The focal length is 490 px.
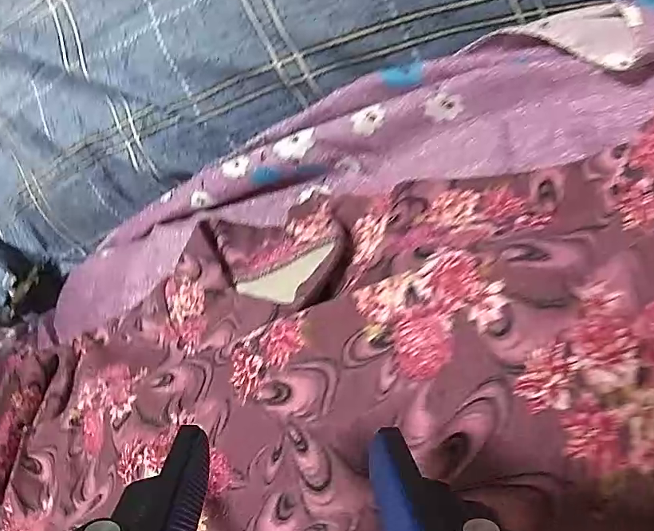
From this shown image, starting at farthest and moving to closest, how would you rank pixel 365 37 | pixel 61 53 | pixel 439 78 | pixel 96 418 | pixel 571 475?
pixel 61 53, pixel 365 37, pixel 439 78, pixel 96 418, pixel 571 475

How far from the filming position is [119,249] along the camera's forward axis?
38.7cm

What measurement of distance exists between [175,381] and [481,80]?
22.0 centimetres

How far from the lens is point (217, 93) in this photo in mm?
329

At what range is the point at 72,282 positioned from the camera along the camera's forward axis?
42.6 cm

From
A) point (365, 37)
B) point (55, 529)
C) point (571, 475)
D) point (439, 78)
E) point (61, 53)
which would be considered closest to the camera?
point (571, 475)

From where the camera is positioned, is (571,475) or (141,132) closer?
(571,475)

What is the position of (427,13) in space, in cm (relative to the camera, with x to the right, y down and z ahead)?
(6.4, -15.4, 26.8)

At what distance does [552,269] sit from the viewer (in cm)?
15.5

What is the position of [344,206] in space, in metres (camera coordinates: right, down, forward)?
(0.009, -0.030, 0.253)

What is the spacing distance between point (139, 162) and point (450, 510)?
14.27 inches

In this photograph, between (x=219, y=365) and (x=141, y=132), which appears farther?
(x=141, y=132)

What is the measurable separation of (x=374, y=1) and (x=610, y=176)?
183 mm

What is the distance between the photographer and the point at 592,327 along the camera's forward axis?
0.134 m

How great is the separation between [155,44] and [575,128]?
0.943 ft

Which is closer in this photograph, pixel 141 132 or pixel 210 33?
pixel 210 33

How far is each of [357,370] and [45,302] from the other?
16.34 inches

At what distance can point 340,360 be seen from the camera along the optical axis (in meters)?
0.180

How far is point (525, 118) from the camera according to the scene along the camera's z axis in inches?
9.03

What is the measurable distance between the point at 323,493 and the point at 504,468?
5.9 centimetres

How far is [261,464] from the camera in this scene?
0.542 ft

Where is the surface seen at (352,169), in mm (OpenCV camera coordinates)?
(15, -55, 278)

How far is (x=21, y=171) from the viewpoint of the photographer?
414 mm
